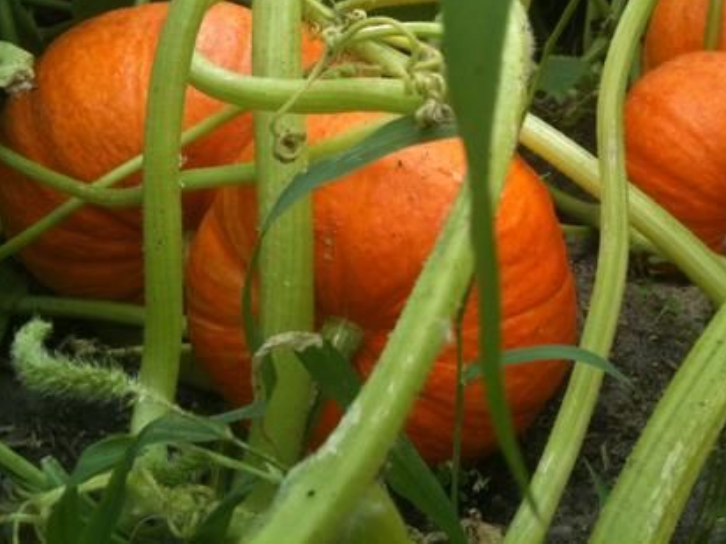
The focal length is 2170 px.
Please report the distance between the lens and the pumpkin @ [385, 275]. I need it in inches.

about 59.9 in

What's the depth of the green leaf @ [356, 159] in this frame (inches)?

about 48.4 in

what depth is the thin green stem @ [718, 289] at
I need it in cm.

about 156.8 cm

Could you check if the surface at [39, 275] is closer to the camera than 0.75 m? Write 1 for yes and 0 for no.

0

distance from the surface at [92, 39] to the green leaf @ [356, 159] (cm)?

about 55.7 cm

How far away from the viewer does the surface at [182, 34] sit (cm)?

about 140.5 cm

